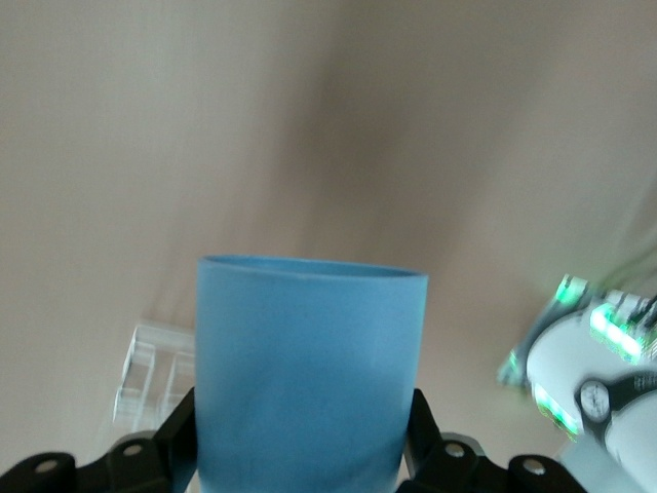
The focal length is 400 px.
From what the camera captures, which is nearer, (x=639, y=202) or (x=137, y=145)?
(x=137, y=145)

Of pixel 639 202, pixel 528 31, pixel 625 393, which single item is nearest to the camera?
pixel 528 31

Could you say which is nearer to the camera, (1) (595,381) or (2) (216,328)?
(2) (216,328)

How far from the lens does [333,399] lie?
0.102m

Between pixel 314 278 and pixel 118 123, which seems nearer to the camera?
pixel 314 278

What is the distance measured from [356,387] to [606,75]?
19.85 inches

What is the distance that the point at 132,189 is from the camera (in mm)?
395

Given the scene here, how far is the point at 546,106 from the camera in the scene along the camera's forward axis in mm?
440

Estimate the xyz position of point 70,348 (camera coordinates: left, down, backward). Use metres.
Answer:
(0.304, 0.114, -0.459)

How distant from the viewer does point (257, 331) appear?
0.325ft

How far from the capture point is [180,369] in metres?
0.500

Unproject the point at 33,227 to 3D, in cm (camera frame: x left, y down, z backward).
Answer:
(29.7, -2.3, -39.2)

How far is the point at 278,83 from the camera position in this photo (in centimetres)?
37.9

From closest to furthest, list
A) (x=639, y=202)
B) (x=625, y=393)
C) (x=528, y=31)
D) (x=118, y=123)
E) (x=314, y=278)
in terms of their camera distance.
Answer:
(x=314, y=278)
(x=118, y=123)
(x=528, y=31)
(x=625, y=393)
(x=639, y=202)

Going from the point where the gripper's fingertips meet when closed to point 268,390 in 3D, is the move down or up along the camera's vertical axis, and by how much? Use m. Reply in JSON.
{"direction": "up", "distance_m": 0.027}

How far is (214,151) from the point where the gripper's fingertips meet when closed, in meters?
0.300

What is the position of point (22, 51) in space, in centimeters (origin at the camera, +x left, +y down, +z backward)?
(25.8, -16.6, -33.0)

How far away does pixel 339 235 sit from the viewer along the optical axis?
0.462 meters

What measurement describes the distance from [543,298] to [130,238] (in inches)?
21.39

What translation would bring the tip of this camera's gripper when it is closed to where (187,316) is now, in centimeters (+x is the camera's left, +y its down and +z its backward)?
(16.1, 1.6, -30.6)

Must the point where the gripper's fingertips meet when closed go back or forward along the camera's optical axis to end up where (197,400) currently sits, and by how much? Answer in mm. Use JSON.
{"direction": "back", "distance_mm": 46}

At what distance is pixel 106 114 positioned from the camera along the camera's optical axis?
0.361 m

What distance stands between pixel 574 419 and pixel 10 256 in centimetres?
71.9

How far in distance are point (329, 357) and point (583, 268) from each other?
0.580 m

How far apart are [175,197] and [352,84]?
8.36 inches

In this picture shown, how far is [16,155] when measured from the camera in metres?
0.362
